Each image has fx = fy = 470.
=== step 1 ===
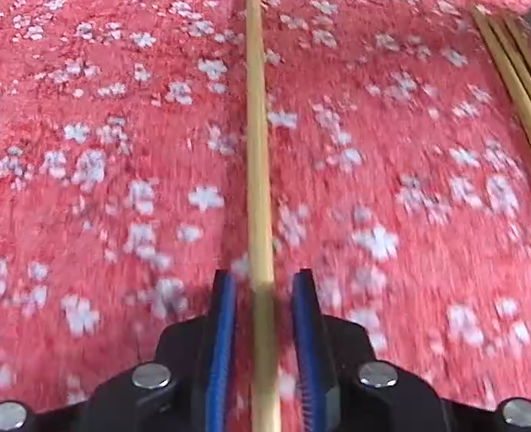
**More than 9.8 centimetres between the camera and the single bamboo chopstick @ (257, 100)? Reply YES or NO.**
YES.

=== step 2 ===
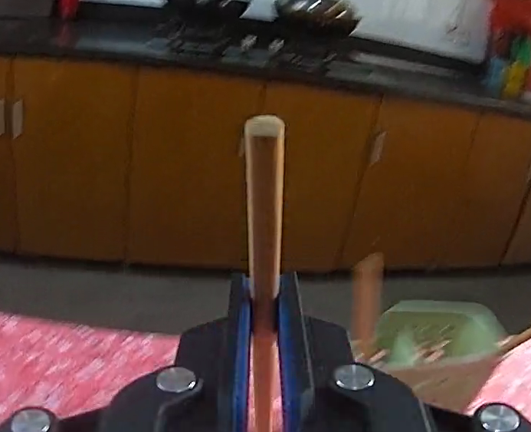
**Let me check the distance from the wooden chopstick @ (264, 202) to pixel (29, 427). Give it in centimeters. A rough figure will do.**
6 centimetres.

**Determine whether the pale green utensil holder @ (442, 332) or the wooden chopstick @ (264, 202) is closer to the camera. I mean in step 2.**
The wooden chopstick.

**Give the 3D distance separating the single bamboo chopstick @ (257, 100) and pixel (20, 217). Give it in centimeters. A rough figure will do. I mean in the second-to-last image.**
9 centimetres.

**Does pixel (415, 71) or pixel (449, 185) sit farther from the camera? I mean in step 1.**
Pixel (415, 71).

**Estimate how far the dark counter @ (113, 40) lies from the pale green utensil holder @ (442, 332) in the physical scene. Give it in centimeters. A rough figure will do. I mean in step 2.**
128 centimetres.

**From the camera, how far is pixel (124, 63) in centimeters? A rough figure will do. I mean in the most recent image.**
122 centimetres.

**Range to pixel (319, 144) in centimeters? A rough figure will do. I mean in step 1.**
16 centimetres.

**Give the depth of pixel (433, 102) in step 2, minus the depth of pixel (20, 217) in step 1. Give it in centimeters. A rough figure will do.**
131 centimetres.

